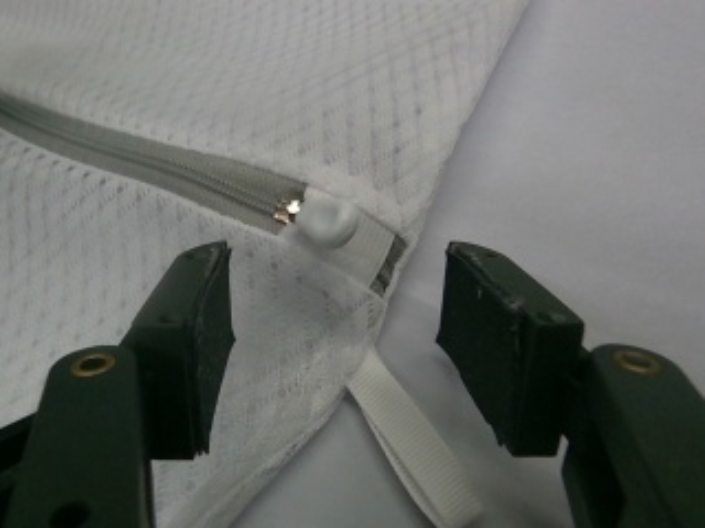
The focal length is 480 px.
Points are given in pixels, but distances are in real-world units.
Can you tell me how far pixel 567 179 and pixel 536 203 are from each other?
0.012 metres

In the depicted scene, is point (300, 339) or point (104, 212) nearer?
point (300, 339)

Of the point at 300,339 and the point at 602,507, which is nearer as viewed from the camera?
the point at 602,507

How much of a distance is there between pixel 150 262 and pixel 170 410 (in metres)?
0.070

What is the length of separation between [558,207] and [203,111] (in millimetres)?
117

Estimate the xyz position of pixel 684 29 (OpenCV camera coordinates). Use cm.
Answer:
(10.5, -7.5, 16.1)

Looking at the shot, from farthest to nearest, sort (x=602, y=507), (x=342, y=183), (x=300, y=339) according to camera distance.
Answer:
1. (x=342, y=183)
2. (x=300, y=339)
3. (x=602, y=507)

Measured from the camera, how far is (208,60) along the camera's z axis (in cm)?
18.0

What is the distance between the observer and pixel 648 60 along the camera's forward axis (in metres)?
0.156

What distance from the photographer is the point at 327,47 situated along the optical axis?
175 mm

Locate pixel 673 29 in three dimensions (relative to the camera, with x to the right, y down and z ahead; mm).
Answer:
(102, -75, 162)

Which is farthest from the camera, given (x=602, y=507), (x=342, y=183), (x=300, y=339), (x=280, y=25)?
(x=280, y=25)

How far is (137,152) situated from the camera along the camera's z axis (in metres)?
0.154

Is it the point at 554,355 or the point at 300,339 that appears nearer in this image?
the point at 554,355

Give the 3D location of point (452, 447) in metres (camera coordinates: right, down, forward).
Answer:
(0.022, 0.040, 0.107)

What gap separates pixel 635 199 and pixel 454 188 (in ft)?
0.150

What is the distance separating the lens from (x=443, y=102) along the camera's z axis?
143mm

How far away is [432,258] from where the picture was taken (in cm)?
11.0

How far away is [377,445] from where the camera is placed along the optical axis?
4.26 inches

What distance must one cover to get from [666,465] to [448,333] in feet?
0.146

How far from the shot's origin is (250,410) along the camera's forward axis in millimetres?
96

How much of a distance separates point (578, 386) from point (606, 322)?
0.050m

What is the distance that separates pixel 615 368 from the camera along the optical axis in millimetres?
67
